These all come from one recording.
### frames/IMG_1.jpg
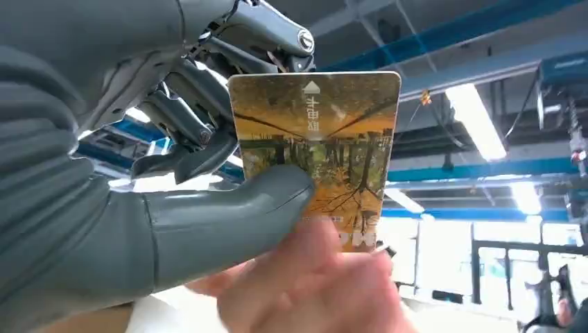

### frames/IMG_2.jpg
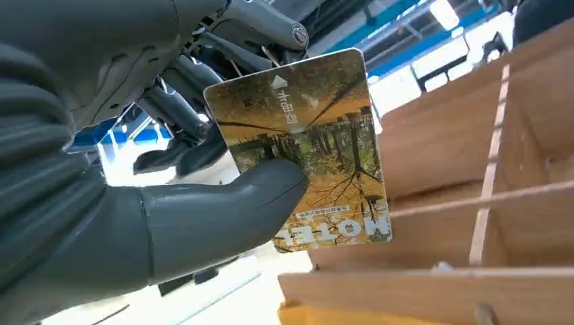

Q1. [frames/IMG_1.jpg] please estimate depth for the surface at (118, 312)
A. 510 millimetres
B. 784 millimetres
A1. B. 784 millimetres

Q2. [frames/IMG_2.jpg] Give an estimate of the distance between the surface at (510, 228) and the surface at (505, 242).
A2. 5 millimetres.

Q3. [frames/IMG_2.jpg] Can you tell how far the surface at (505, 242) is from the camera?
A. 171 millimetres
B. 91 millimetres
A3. B. 91 millimetres

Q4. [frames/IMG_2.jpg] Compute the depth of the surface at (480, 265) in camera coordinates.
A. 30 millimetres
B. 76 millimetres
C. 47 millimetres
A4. B. 76 millimetres

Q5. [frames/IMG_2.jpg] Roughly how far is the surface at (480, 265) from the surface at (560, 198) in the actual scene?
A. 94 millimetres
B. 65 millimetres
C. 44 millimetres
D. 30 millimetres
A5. D. 30 millimetres

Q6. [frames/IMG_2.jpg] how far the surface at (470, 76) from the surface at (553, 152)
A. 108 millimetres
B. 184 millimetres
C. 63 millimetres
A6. C. 63 millimetres

